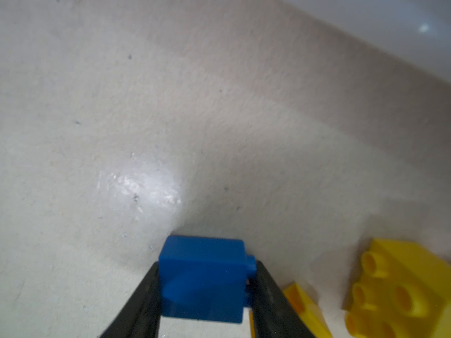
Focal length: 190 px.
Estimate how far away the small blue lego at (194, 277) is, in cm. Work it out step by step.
Actual size: about 3.8 cm
Opposite edges: (159, 274), (246, 282)
Size in the image = sqrt((246 - 159)^2 + (282 - 274)^2) = 87 px
Depth = focal length * actual size / size in the image = 190 * 3.8 / 87 = 8.3 cm
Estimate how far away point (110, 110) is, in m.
0.086
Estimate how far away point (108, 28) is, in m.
0.078
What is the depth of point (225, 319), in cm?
8.7
